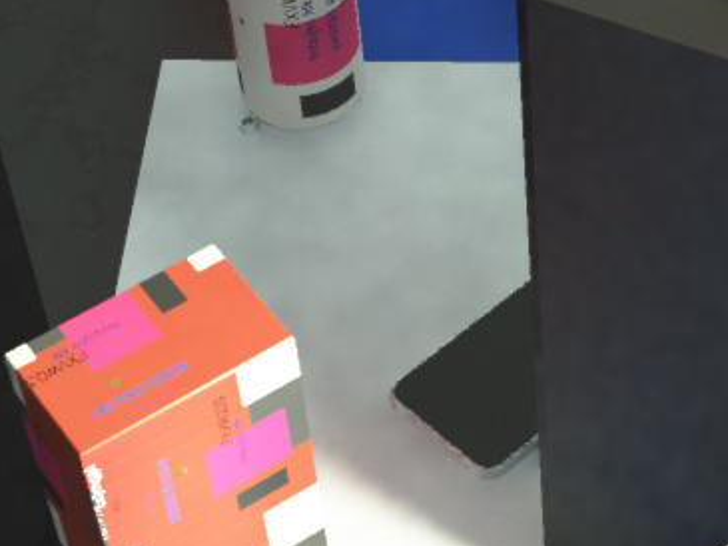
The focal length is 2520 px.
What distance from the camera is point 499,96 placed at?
1330 mm

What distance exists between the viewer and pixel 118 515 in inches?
40.22

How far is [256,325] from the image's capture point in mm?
1019

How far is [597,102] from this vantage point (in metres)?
0.866

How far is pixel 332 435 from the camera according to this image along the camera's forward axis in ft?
3.916

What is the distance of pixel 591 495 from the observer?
1.046 metres

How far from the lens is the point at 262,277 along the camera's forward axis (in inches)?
49.66

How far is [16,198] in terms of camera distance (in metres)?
2.505

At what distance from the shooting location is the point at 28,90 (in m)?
2.602
